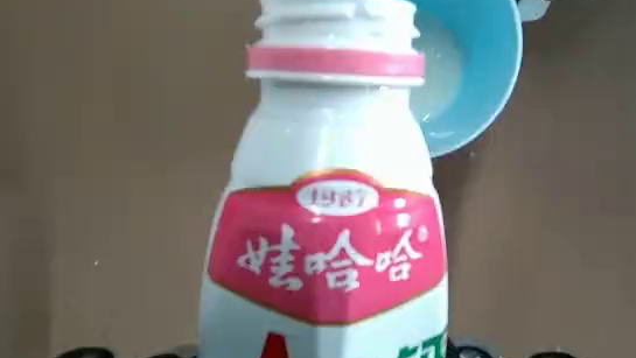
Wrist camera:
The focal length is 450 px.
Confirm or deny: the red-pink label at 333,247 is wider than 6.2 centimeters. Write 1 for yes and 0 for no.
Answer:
0
